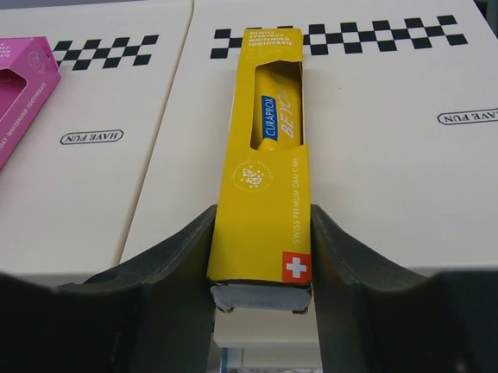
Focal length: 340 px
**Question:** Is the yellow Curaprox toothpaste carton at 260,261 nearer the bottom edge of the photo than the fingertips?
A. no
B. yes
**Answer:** B. yes

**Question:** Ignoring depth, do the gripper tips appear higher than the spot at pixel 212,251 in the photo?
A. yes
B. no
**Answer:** A. yes

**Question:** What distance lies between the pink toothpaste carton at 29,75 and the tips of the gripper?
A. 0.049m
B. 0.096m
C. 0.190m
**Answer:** C. 0.190m

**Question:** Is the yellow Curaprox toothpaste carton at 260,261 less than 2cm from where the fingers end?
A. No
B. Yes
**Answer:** A. No

